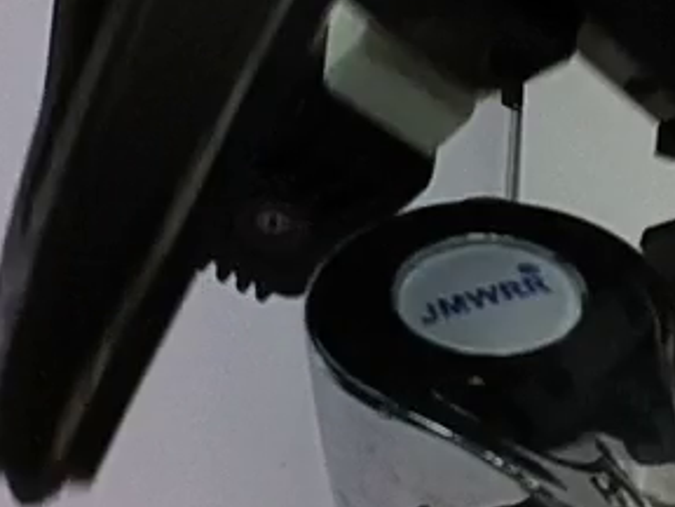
Estimate the distance between the camera and the spot at pixel [348, 327].
Answer:
roughly 6.6 cm
Please report the distance between the lens and the spot at pixel [575, 266].
Answer:
roughly 6.7 cm
Find the distance between the spot at pixel [551, 151] and the camera.
Answer:
roughly 73.6 cm
Depth order question: does the spot at pixel [430, 325] come after the spot at pixel [350, 170] going away from the camera? (Y/N)
Answer:
N
